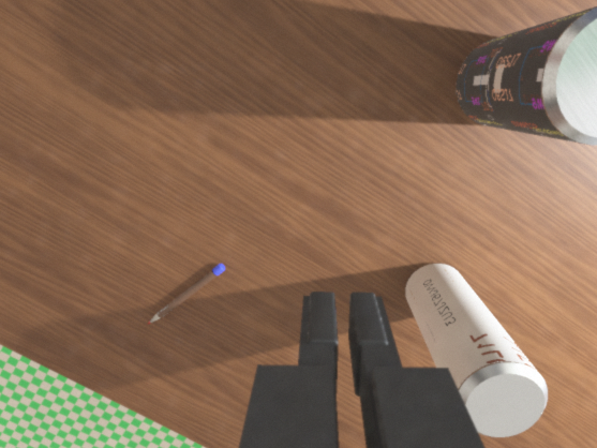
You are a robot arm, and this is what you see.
**Question:** How far is the can at (x=569, y=76) beyond where the jaws currently end, along the gripper axis? (Unit: inches)
**Answer:** 1.9

**Question:** Fingertips to the pen, what's the distance? (Unit: inches)
**Answer:** 8.7

**Question:** how far ahead along the gripper direction is the can at (x=476, y=353)
(Unit: inches)
**Answer:** 2.0

**Question:** Estimate the distance between the fingertips and point (x=53, y=347). (Unit: inches)
**Answer:** 13.8

**Question:** how to center the jaws on point (x=503, y=125)? left or right, up or down, how much
(Unit: inches) Positive means left and down.
**Answer:** [-4.5, -2.7]

